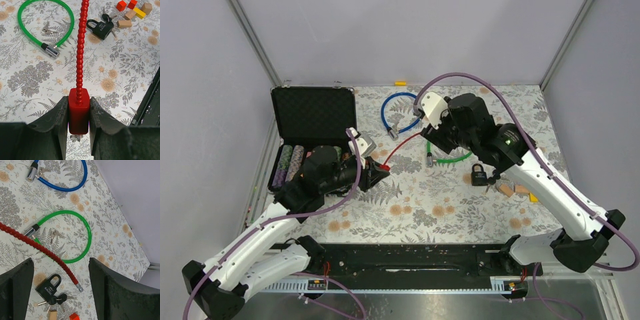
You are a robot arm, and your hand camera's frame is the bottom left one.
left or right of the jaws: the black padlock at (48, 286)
Left.
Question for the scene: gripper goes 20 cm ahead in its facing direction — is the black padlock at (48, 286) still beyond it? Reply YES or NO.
NO
